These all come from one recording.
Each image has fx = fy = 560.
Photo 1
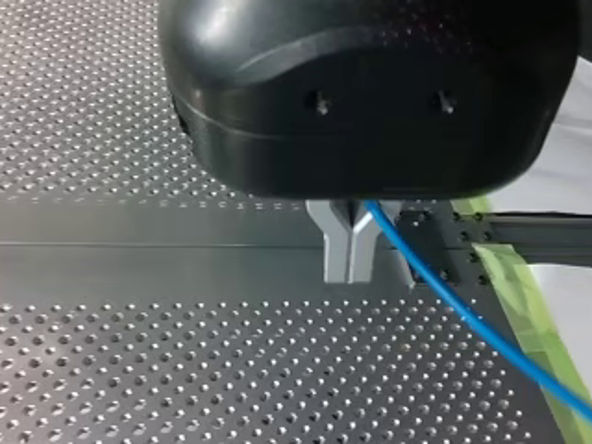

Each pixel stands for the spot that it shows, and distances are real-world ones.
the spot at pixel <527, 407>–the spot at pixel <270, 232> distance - 29.7 cm
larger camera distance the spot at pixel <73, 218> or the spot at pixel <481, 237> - The spot at pixel <481, 237>
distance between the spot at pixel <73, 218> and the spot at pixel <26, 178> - 7.0 cm
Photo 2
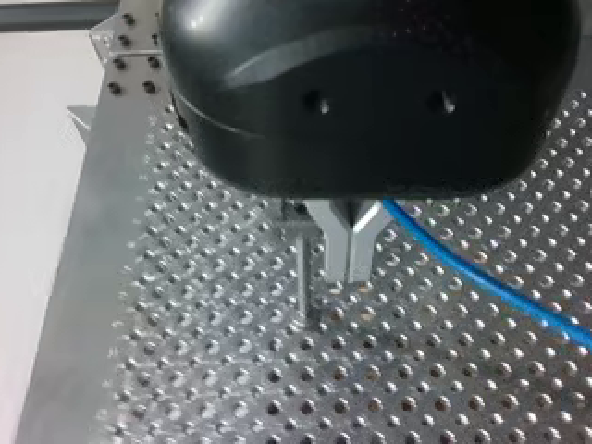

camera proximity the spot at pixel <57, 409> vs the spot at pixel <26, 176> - The spot at pixel <57, 409>
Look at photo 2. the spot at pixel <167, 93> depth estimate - 48.2 cm
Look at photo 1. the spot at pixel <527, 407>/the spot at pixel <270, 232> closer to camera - The spot at pixel <527, 407>
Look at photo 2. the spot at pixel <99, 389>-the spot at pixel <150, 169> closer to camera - The spot at pixel <99, 389>
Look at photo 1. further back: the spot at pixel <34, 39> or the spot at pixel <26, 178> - The spot at pixel <34, 39>
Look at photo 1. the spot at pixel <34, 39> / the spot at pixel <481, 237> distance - 59.4 cm
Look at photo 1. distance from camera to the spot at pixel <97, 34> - 74.7 cm
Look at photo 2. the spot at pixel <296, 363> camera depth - 34.9 cm
